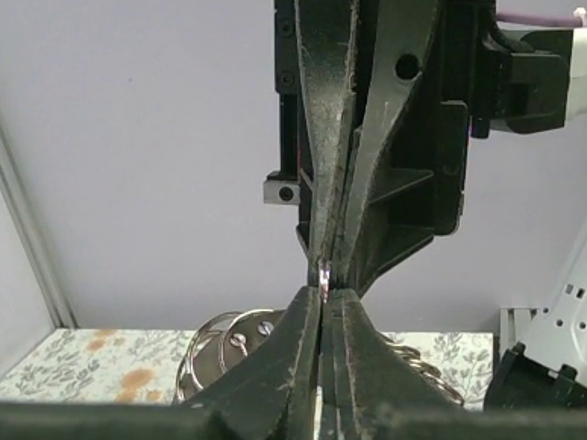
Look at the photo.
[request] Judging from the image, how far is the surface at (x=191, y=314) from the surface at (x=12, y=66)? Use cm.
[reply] 45.6 cm
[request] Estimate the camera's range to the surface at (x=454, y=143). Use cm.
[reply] 20.7 cm
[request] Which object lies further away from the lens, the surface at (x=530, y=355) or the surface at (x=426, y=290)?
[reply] The surface at (x=426, y=290)
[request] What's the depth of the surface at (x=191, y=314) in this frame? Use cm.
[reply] 97.3 cm
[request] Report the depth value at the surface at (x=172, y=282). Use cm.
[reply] 95.8 cm
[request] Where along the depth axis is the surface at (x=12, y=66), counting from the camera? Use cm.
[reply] 87.7 cm
